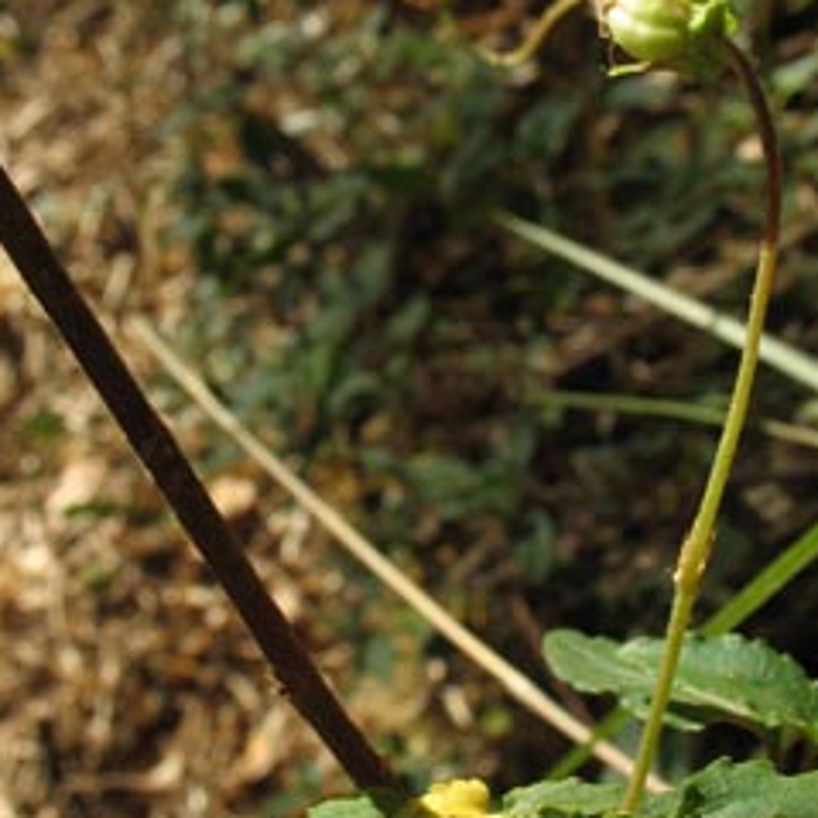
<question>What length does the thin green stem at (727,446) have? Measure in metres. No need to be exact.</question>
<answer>0.05 m or so.</answer>
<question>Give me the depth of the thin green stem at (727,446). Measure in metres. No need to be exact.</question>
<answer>Roughly 0.15 m.</answer>
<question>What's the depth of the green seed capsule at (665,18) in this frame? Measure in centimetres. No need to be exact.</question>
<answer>Approximately 15 cm.</answer>
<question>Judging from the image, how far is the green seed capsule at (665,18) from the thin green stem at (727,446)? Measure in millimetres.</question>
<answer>27 mm</answer>
